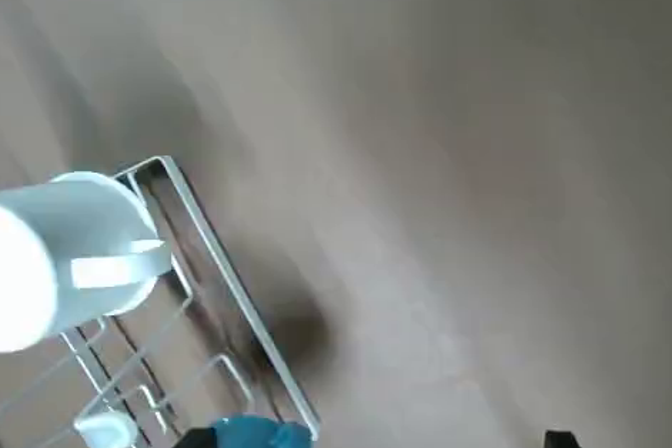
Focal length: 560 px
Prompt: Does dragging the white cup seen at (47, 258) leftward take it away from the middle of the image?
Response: Yes.

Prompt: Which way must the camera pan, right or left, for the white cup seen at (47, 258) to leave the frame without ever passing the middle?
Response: Right.

